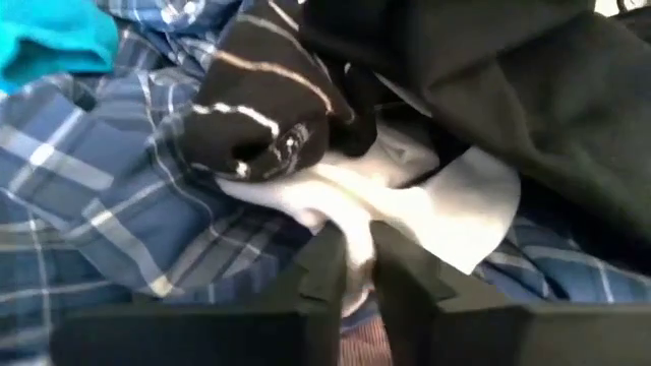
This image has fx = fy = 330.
<question>i need the depth for the cream-white cloth @ (417,198)</question>
<answer>~0.126 metres.</answer>
<question>Between pixel (57,149) and pixel (519,275), which is at greater depth?</question>
<answer>Pixel (519,275).</answer>
<question>Is pixel (243,260) less than 0.18 metres away from where the picture was taken? Answer yes or no.</question>
<answer>Yes.</answer>
<question>Quick one: depth of the black garment @ (529,112)?</question>
<answer>~0.108 metres.</answer>
